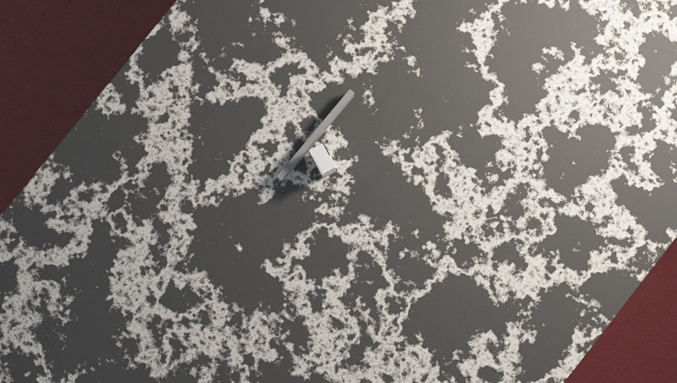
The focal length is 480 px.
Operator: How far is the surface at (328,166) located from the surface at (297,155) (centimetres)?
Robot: 5.7 cm.
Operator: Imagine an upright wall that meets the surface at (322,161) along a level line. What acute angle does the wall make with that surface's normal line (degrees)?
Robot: 0°.
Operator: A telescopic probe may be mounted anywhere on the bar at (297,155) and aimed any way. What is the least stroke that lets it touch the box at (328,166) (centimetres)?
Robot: 0.6 cm.
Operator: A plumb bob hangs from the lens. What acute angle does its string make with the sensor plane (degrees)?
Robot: 88°.
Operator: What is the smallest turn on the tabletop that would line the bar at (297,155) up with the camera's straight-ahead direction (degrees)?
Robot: 41°.
